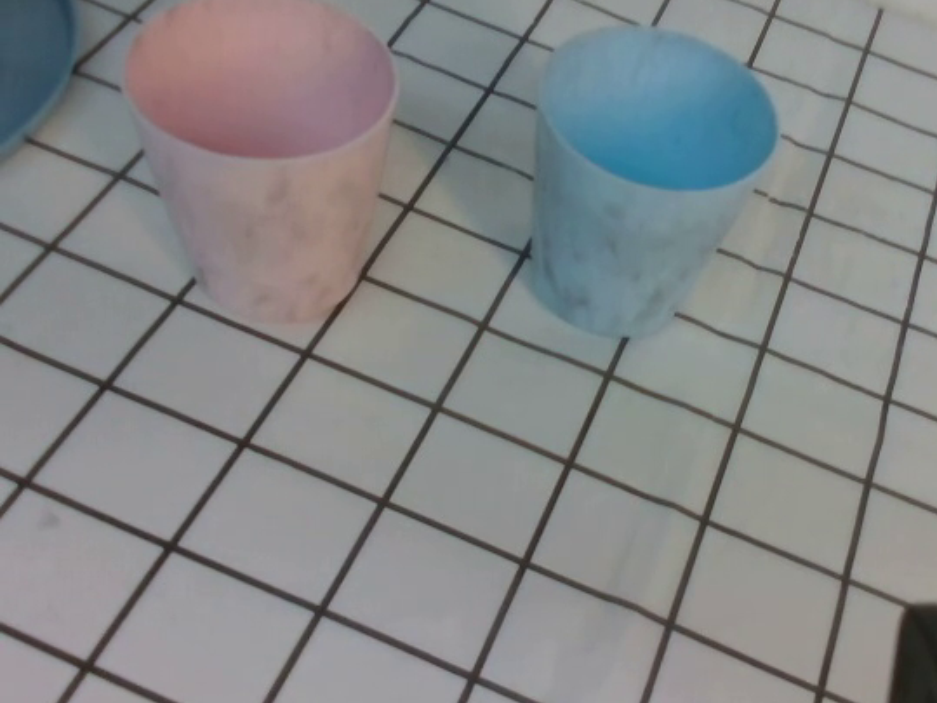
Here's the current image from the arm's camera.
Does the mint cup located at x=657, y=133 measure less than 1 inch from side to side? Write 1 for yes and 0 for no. 0
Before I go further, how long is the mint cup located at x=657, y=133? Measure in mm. 104 millimeters
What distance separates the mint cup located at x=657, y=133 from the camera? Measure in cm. 37.6 centimeters
